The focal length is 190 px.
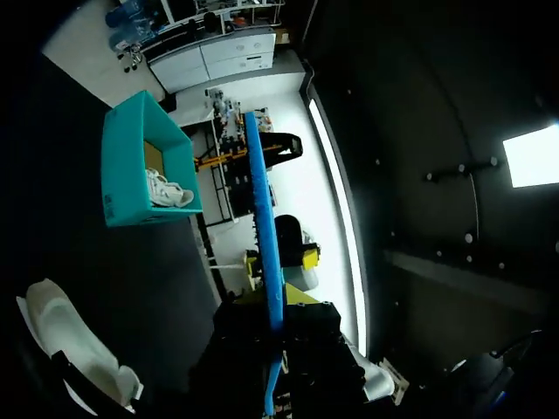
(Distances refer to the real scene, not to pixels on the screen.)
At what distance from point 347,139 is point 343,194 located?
1043mm

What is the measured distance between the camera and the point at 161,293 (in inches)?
16.39

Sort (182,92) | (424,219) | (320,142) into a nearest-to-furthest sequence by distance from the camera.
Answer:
(424,219), (182,92), (320,142)

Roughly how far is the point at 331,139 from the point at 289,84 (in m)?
1.453

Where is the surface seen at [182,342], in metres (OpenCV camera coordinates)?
(-0.290, 0.393, 0.407)

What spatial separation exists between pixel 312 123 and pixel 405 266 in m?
3.122

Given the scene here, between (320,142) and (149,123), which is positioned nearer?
(149,123)

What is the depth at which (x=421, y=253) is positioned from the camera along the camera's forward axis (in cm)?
200.7

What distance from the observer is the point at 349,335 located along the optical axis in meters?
3.352

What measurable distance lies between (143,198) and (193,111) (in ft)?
9.282

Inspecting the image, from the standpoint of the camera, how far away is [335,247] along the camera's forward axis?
131.19 inches

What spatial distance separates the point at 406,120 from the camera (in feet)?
6.138

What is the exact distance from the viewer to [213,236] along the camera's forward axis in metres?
3.058

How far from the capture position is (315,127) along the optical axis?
330.7cm

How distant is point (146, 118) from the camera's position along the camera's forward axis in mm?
374

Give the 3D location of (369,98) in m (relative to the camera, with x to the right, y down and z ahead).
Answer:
(1.550, -1.973, 2.407)

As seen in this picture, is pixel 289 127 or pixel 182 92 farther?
pixel 289 127
